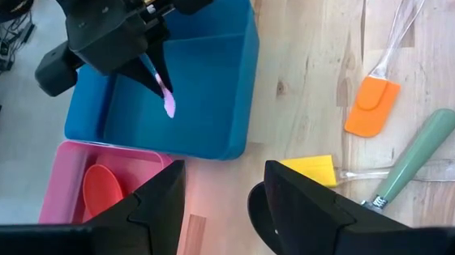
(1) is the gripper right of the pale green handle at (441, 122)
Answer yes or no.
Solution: No
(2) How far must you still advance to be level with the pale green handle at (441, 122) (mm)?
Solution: 118 mm
